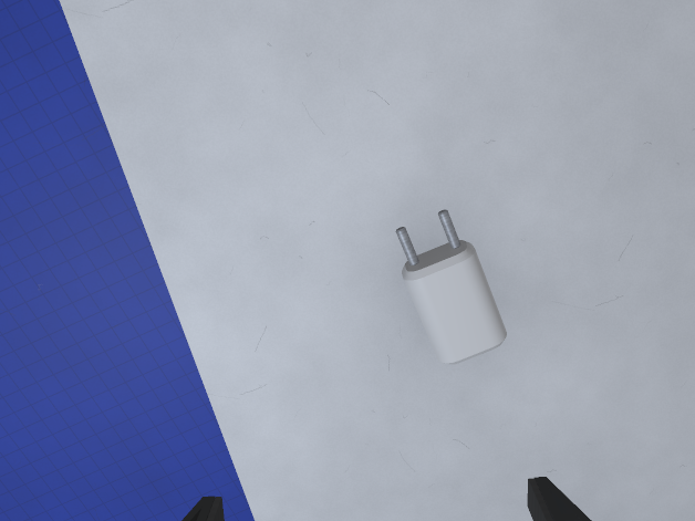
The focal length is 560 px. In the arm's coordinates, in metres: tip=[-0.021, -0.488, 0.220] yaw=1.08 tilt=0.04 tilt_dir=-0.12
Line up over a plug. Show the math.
Plug: pixel (453, 297)
Where the gripper would land: (365, 281)
Gap right in the picture ≈ 0.036 m
Gap up in the picture ≈ 0.000 m
Picture right, in the arm's axes = (cos(yaw), sin(yaw)) = (cos(1.08), sin(1.08)) = (0.471, 0.882)
Picture up, in the arm's axes = (-sin(yaw), cos(yaw)) = (-0.882, 0.471)
Move = gap right × picture right + gap up × picture up = 0.036 × (0.471, 0.882) + 0.000 × (-0.882, 0.471) = (0.017, 0.032) m
New position = tip + move = (-0.021, -0.488) + (0.017, 0.032) = (-0.004, -0.456) m
Length of the move = √(0.017² + 0.032²) = 0.036 m
Already lined up (within 0.02 m)? 0.036 ≥ 0.02, so no
